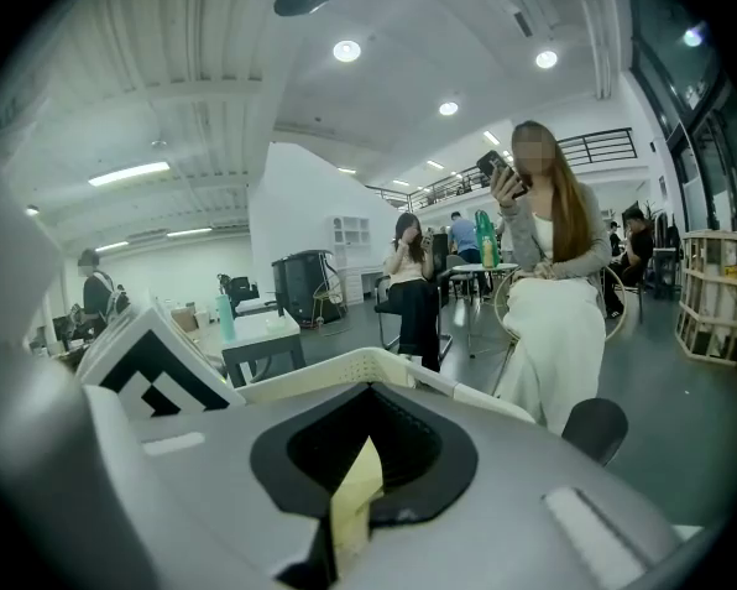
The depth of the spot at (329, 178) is 364 cm.
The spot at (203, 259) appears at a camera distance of 382 cm.
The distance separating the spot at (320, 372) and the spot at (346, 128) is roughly 648 cm.
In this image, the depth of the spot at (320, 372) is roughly 26 cm.
